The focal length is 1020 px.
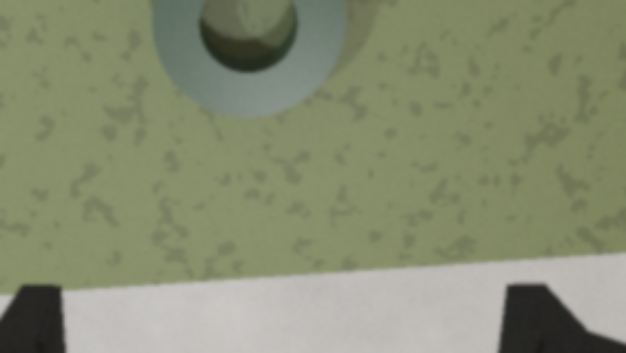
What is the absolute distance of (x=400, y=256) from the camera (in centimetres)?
38.7

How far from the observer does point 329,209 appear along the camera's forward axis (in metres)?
0.378

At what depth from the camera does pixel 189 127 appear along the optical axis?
36.2 centimetres

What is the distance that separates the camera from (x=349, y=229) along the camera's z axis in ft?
1.252

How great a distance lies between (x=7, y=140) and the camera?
0.358 metres

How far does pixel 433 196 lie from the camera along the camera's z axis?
1.245 feet

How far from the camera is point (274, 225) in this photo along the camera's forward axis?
37.8 cm

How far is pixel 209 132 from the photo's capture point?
36.3cm
